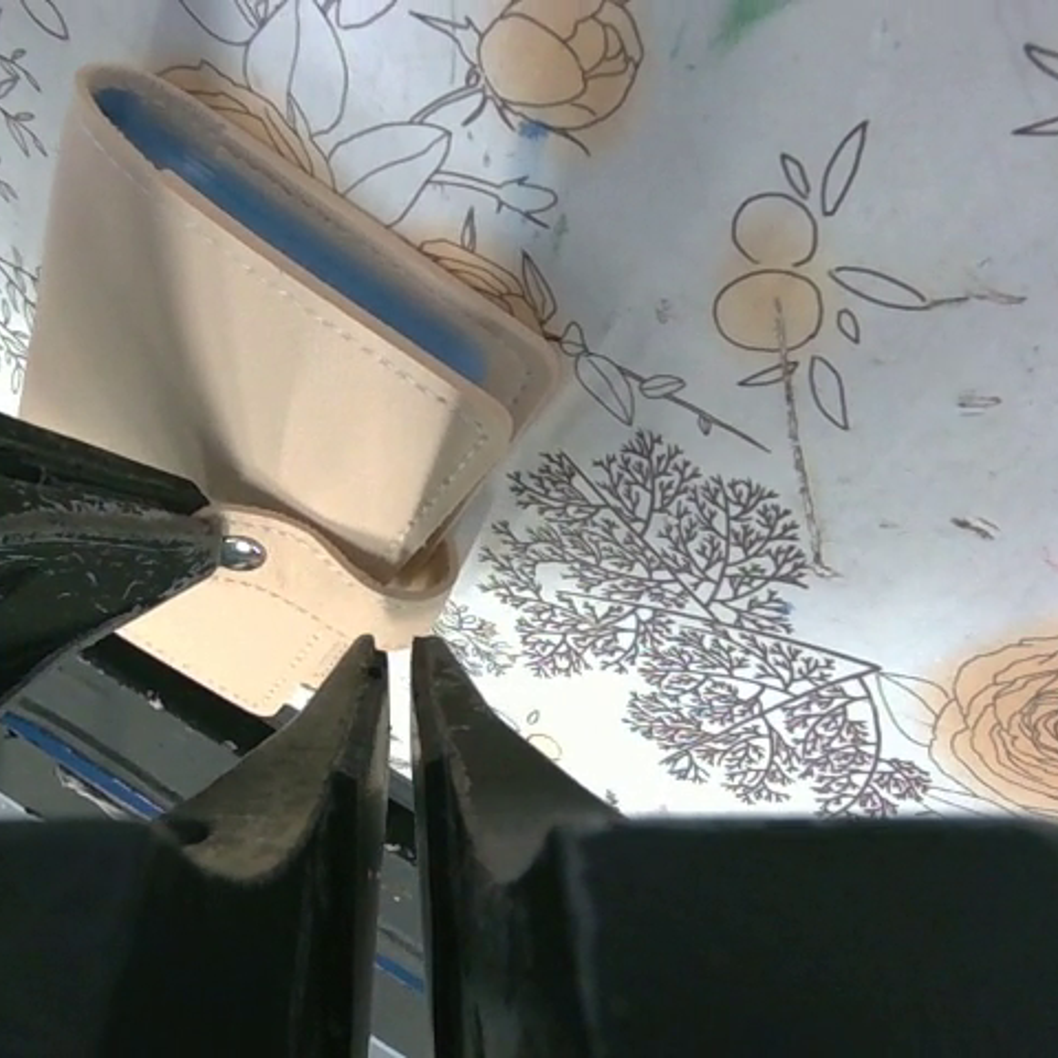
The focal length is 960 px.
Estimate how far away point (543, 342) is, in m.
0.132
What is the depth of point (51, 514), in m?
0.118
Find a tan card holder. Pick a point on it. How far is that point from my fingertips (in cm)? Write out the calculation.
Where the fingertips would meet: pixel (398, 657), depth ~ 14.9 cm
Tan card holder: pixel (217, 369), depth ~ 13.9 cm
Forward = object depth - fingertip depth = 13.9 - 14.9 = -1.0 cm
Right of the fingertips ~ -2.6 cm
Down from the fingertips ~ -4.3 cm
Distance = sqrt(forward**2 + right**2 + down**2) = sqrt((-1.0)**2 + (-2.6)**2 + (-4.3)**2) = 5.1 cm
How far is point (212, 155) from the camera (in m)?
0.129
